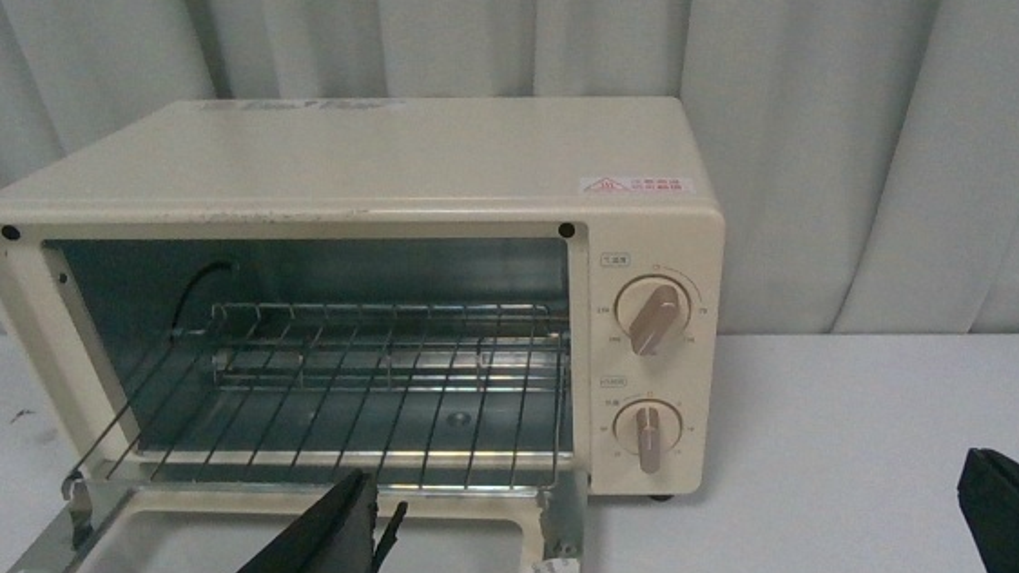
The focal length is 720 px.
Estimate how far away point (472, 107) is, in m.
0.469
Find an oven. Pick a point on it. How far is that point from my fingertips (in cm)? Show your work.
Where the fingertips would meet: pixel (638, 475), depth: about 10.0 cm
Oven: pixel (448, 300), depth: about 54.1 cm
Ahead = object depth - fingertip depth = 54.1 - 10.0 = 44.1 cm
Right of the fingertips: about -10.7 cm
Down from the fingertips: about -3.2 cm
Total distance = sqrt(ahead^2 + right^2 + down^2) = sqrt(44.1^2 + (-10.7)^2 + (-3.2)^2) = 45.5 cm
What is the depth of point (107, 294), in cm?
38.8
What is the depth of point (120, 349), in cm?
39.8
